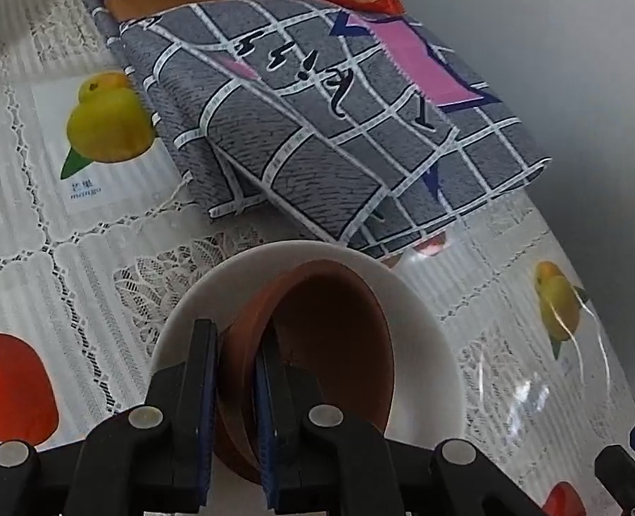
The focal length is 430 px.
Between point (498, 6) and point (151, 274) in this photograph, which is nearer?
point (151, 274)

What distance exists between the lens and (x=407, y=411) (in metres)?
0.176

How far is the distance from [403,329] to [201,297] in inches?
3.44

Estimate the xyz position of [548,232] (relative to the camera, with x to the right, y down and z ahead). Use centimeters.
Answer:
(20.6, -1.8, 34.4)

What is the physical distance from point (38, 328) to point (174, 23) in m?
0.181

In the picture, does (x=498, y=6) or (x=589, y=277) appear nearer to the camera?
(x=498, y=6)

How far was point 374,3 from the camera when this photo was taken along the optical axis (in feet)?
1.045

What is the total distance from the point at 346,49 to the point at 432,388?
0.221 meters

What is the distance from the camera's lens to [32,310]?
164mm

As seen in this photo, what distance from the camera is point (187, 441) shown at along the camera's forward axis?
0.231 ft

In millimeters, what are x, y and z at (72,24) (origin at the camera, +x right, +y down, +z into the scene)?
(-172, -170, 245)

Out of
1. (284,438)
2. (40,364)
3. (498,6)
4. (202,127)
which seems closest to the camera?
(284,438)

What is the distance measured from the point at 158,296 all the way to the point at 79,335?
4.2cm

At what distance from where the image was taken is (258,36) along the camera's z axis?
0.792 ft

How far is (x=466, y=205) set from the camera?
0.919 feet

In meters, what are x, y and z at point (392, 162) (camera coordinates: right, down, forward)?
(0.046, -0.056, 0.254)

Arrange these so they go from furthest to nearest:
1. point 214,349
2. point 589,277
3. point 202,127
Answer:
point 589,277
point 202,127
point 214,349

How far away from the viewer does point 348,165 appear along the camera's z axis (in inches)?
7.15

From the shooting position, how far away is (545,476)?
0.783 feet

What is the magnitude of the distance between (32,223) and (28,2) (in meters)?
0.210

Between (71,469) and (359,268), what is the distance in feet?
0.435

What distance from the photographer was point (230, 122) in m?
0.186

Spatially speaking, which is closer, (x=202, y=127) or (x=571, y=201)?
(x=202, y=127)
